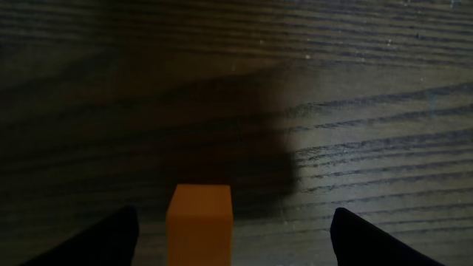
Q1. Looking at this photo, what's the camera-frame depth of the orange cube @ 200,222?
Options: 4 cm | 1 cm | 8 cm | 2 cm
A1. 8 cm

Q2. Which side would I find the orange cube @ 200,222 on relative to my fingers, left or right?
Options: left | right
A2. left

